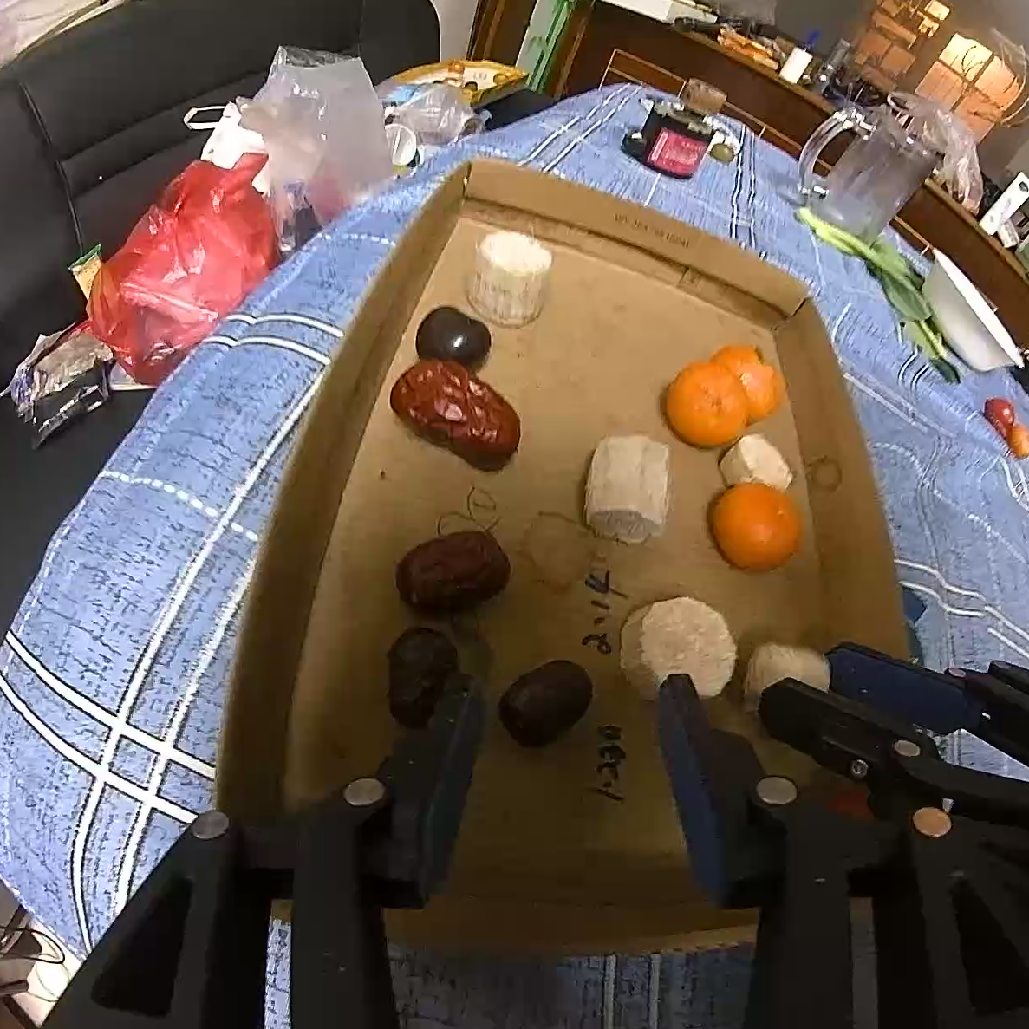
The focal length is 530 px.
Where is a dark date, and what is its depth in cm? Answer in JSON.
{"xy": [545, 703], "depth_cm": 13.8}
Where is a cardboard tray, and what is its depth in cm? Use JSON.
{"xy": [400, 296], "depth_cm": 18.0}
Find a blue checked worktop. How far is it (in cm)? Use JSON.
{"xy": [140, 504], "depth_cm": 12.5}
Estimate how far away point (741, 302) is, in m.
0.27
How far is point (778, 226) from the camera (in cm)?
37.8
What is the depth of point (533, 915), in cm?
11.2
